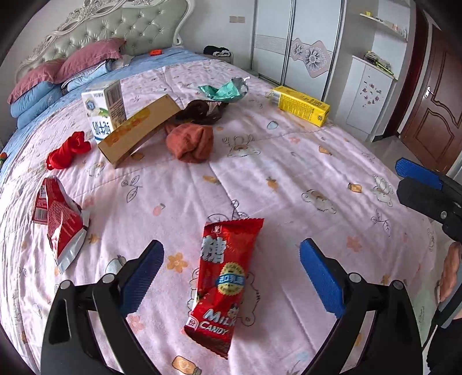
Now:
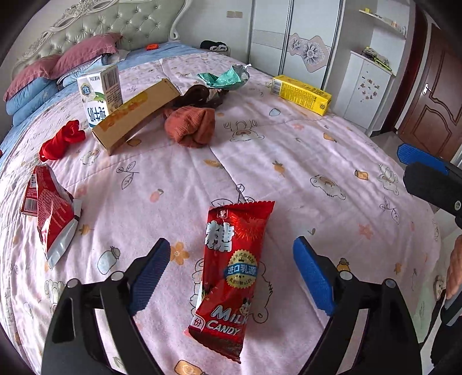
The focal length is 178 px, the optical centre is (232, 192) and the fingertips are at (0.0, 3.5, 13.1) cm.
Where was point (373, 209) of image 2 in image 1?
[364, 222]
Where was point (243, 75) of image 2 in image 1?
[242, 88]
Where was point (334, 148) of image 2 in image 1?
[329, 161]
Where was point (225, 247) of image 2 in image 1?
[218, 259]
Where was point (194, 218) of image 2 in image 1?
[192, 232]
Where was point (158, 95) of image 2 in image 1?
[159, 111]
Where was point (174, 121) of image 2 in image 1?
[174, 138]
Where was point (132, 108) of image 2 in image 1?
[135, 124]
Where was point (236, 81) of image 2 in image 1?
[235, 95]
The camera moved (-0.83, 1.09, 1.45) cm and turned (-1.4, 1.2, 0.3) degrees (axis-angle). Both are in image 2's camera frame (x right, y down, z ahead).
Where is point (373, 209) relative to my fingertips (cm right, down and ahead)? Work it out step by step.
Match in image 1: (364, 222)
Lens distortion: too large to triangulate
Depth ≈ 15.2 cm
Right of the camera ≈ 15.8 cm
Down from the camera ≈ 1.8 cm
Offset = (right, down, depth) − fingertips = (15.8, 1.8, 15.2) − (0.0, 3.5, 13.1) = (15.8, -1.7, 2.1) cm
Is that point where the fingertips would close? no
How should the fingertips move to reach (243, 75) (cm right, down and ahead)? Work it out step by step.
Match in image 1: (242, 88)
Lens distortion: too large to triangulate
Depth ≈ 25.8 cm
Right of the camera ≈ 2.0 cm
Down from the camera ≈ -20.2 cm
Offset = (right, down, depth) − fingertips = (2.0, -20.2, 25.8) − (0.0, 3.5, 13.1) = (2.0, -23.7, 12.7) cm
Is that point where the fingertips would close? no
